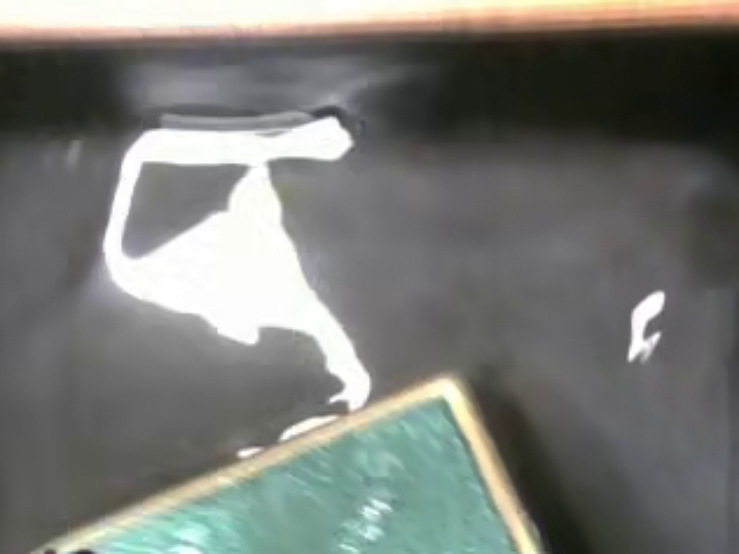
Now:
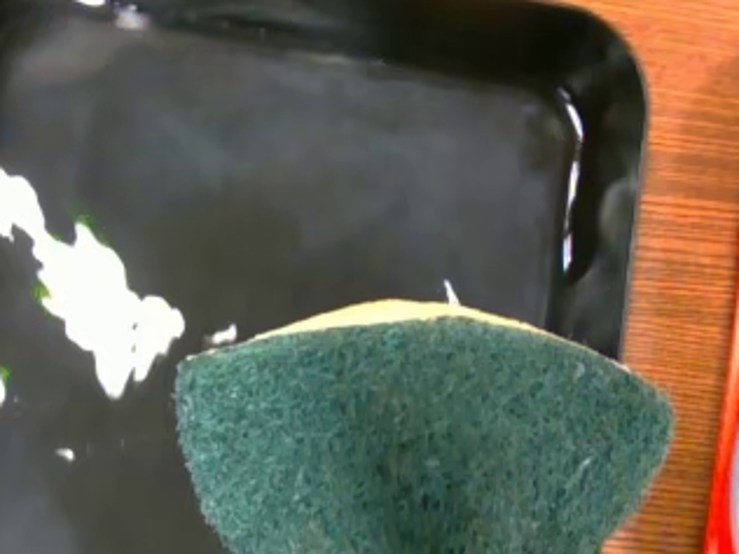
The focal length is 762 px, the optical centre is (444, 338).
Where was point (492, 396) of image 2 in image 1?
moved
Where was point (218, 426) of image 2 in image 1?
moved
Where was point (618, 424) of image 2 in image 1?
moved
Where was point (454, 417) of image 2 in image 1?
moved
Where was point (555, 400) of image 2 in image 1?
moved
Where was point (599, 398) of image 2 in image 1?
moved
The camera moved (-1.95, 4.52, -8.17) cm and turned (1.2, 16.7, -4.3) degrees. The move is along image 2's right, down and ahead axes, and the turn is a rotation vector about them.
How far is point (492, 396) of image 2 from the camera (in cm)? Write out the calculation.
Same point in image 1: it moved, so can't triangulate
Depth by eye: about 7.7 cm
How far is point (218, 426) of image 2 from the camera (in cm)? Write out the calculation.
Same point in image 1: it moved, so can't triangulate
Depth by eye: about 7.8 cm
